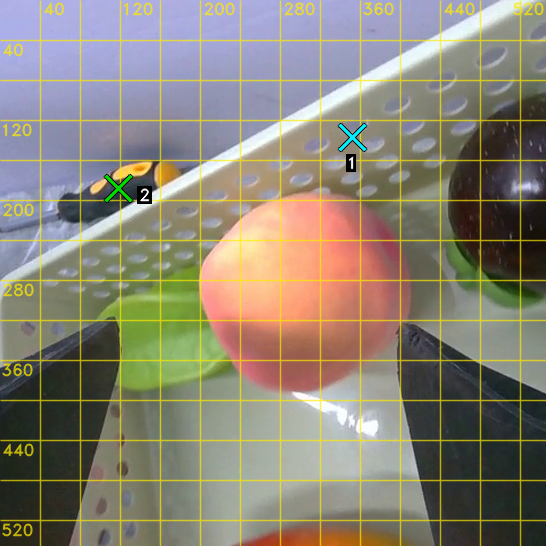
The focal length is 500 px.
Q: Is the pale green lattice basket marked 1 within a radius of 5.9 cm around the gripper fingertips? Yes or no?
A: no
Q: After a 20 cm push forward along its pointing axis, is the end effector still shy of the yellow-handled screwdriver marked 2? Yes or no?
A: no
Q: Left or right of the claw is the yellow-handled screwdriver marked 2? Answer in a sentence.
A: The answer is left.
